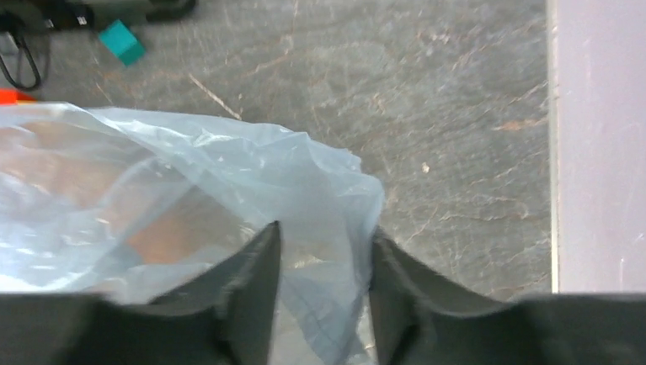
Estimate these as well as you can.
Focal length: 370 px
Query: How far is the surface at (x=323, y=106) from me, looking through this camera? I need it in m.
Result: Along the camera's viewing axis, the surface at (x=323, y=106) is 0.384 m out.
Query: Which is nearer to us in this shot, the surface at (x=36, y=14) or the surface at (x=527, y=38)?
Result: In the depth comparison of the surface at (x=36, y=14) and the surface at (x=527, y=38), the closer one is the surface at (x=36, y=14).
Query: Roughly how far is the surface at (x=134, y=49) from the surface at (x=323, y=106) in the actual scene? I need it in m.
Result: The surface at (x=134, y=49) and the surface at (x=323, y=106) are 0.190 m apart.
Query: What depth does the camera see the surface at (x=134, y=49) at? I need it in m.
Result: The z-distance from the camera to the surface at (x=134, y=49) is 0.350 m.
Query: For this image, determine the depth of the surface at (x=438, y=257). I need it in m.
Result: From the lens, the surface at (x=438, y=257) is about 0.384 m away.
Query: Check whether the distance from the camera to the surface at (x=623, y=76) is below 0.26 m. (Y/N)
Result: N.
